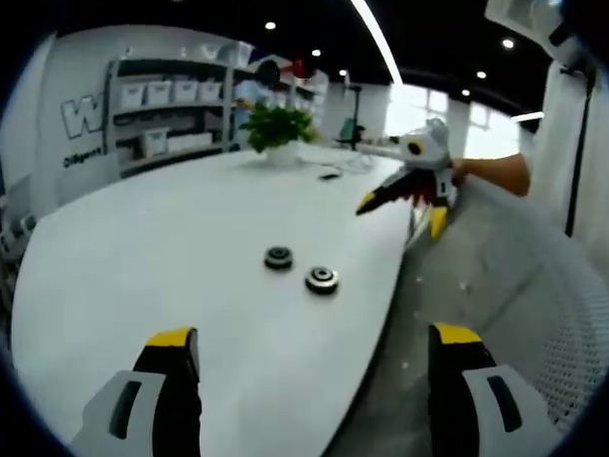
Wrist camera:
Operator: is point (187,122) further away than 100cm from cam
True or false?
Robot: True
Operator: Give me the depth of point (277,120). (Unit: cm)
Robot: 80.2cm
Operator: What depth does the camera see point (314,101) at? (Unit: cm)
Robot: 399.0cm
